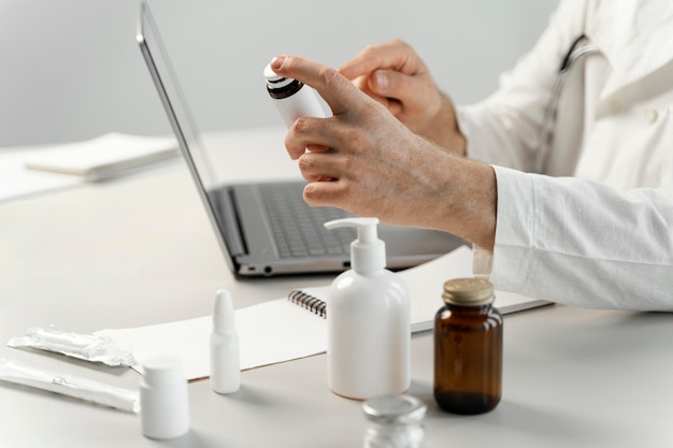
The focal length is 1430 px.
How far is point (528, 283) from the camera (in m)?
1.368
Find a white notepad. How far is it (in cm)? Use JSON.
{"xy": [295, 323], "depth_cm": 139.6}
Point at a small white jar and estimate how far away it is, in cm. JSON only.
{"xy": [163, 399], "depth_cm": 115.2}
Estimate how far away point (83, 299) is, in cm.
150.0
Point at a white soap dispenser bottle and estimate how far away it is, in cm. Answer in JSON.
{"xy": [368, 321], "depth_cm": 118.0}
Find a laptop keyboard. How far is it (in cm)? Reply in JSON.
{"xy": [303, 224], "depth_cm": 173.0}
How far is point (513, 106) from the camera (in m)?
1.977
